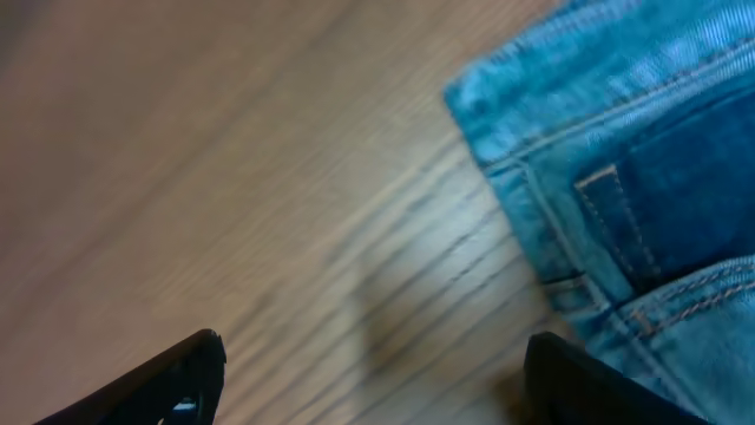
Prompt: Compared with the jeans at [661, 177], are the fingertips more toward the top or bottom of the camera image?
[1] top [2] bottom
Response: 2

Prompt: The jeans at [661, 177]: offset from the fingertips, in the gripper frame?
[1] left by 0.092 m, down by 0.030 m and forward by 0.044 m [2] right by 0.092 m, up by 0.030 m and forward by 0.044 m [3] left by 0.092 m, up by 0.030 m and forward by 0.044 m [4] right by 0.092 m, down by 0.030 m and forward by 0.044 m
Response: 2

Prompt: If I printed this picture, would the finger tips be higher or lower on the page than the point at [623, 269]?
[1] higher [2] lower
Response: 2

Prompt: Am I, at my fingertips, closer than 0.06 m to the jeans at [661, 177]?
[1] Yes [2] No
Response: 2

